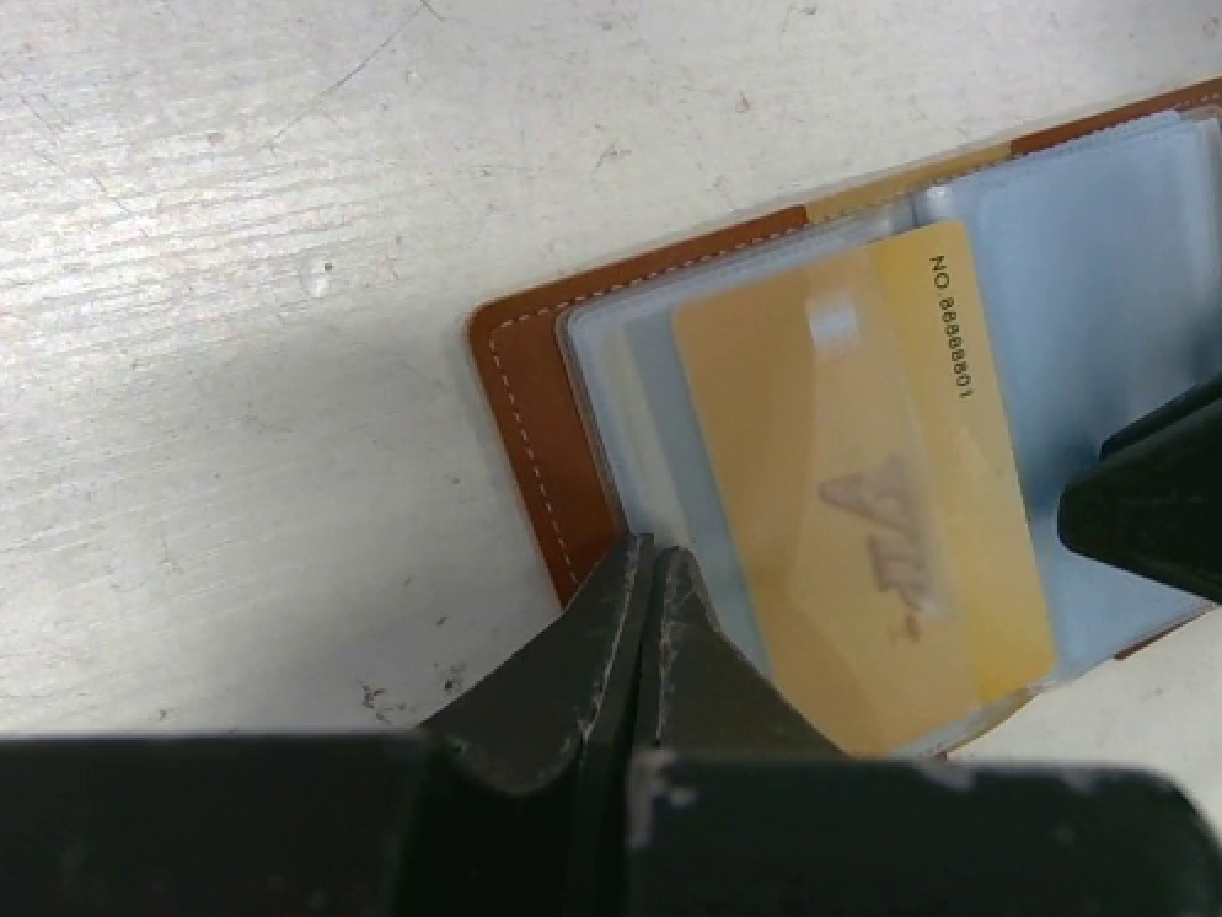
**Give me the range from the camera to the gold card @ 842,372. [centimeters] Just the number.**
15.8

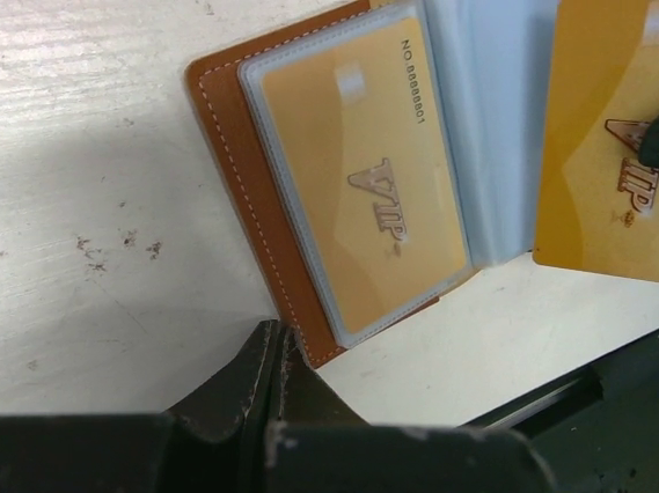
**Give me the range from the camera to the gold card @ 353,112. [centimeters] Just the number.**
13.2

